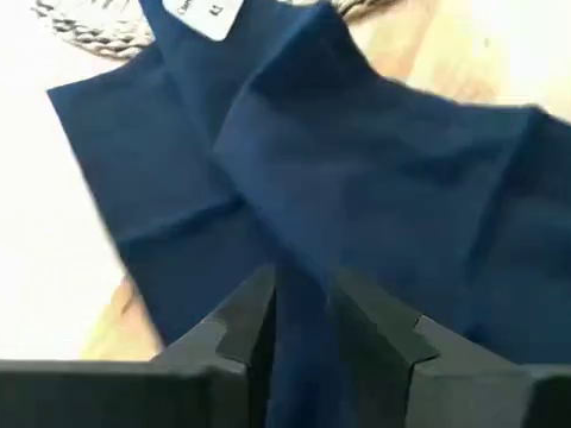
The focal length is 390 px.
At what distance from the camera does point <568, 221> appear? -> Roughly 15.7 centimeters.
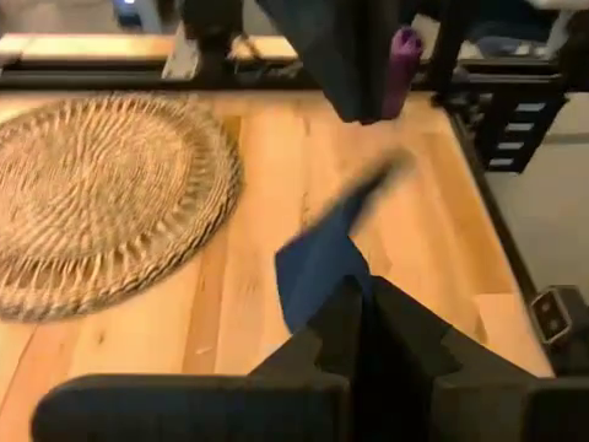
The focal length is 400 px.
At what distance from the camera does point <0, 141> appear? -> Roughly 57.8 centimeters.
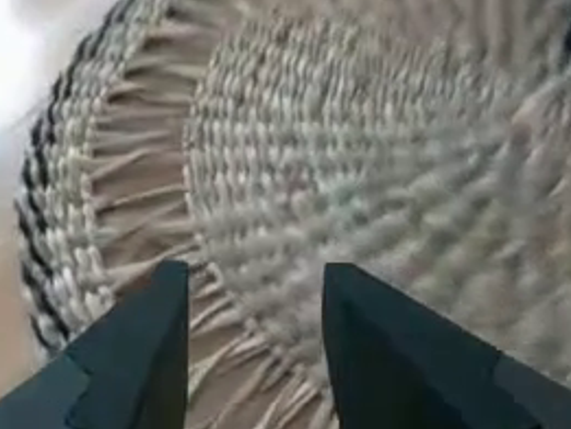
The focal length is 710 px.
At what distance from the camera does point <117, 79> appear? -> Roughly 29.1 centimeters.
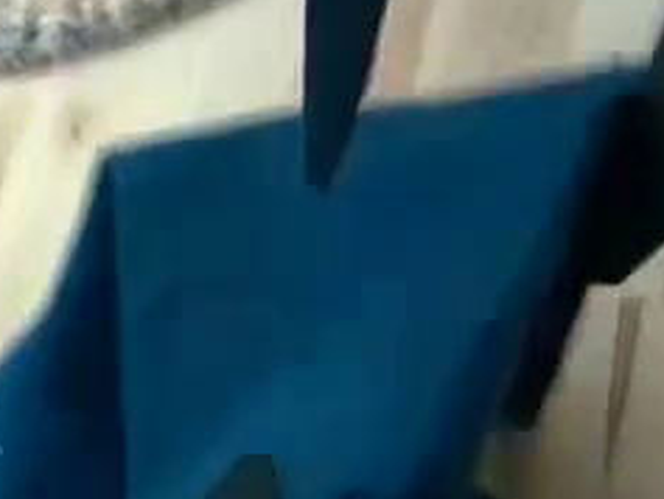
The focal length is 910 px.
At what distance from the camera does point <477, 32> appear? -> Roughly 30.3 centimeters.
